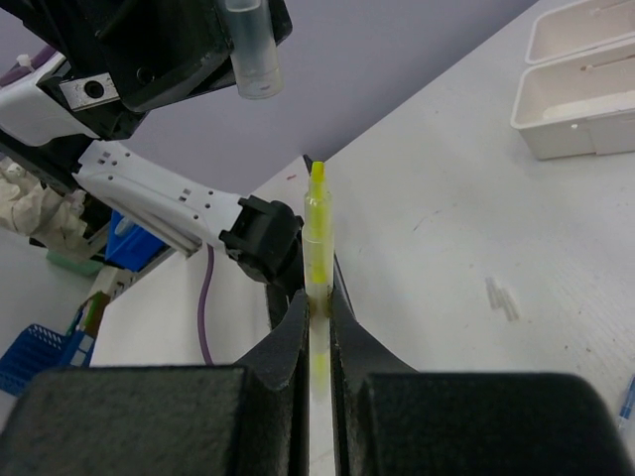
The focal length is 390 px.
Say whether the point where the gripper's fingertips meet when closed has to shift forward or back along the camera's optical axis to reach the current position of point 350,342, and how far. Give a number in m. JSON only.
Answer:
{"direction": "back", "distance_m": 0.056}

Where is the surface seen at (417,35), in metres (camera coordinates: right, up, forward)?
(0.151, 0.344, 0.637)

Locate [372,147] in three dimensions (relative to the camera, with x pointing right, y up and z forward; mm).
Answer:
(78, 160, 644)

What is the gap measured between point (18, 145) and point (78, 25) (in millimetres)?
358

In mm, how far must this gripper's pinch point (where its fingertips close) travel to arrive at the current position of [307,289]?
17

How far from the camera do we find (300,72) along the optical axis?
0.64 metres

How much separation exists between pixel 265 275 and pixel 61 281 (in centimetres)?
266.6

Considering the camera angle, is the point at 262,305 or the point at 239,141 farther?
the point at 239,141

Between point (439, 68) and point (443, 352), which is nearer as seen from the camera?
point (443, 352)

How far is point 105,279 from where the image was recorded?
2.58 meters

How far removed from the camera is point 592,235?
0.36 metres

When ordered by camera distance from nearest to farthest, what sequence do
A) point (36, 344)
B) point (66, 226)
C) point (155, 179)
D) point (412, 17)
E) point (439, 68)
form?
point (155, 179)
point (412, 17)
point (439, 68)
point (66, 226)
point (36, 344)

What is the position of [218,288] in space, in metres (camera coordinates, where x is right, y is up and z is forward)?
(-0.185, -0.076, 0.678)

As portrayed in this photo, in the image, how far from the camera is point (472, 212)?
45.5 centimetres

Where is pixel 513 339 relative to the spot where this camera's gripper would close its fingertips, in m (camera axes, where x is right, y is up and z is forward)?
(0.173, -0.069, 0.203)

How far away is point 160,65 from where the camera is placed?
0.372 feet

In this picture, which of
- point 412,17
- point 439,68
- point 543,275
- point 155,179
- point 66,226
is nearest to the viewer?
point 543,275

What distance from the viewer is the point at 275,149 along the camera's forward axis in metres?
0.73

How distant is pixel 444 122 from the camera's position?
571 millimetres

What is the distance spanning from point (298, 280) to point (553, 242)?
290 mm

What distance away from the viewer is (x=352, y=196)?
606 millimetres

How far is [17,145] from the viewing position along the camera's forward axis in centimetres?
40.2

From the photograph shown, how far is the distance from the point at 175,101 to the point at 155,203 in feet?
1.19

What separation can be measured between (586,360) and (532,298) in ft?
0.23

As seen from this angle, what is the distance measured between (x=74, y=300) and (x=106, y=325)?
206.7 cm

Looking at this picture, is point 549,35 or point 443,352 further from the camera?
point 549,35

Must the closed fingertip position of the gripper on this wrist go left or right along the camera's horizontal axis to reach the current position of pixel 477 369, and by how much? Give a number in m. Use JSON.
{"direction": "right", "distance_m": 0.142}
